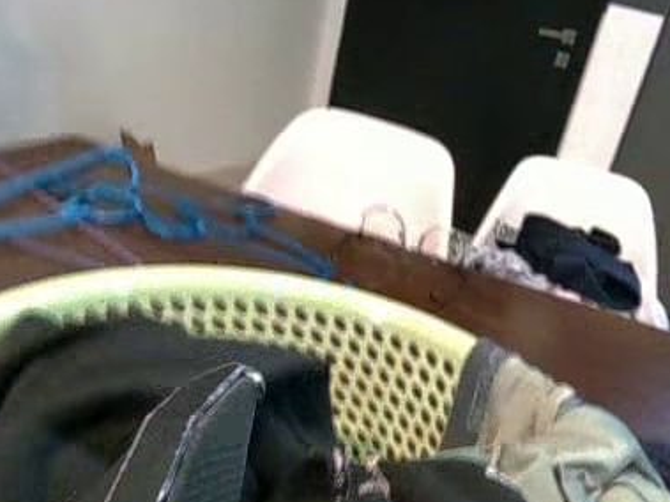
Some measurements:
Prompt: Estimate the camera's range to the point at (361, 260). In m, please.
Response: Roughly 0.77 m.

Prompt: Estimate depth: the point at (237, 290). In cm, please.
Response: Roughly 41 cm.

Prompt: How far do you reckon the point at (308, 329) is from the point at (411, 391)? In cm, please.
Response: Roughly 7 cm.

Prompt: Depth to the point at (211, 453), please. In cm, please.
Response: Roughly 9 cm.

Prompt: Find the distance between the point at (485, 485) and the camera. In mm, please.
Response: Roughly 210 mm.

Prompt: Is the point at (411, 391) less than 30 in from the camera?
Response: Yes.

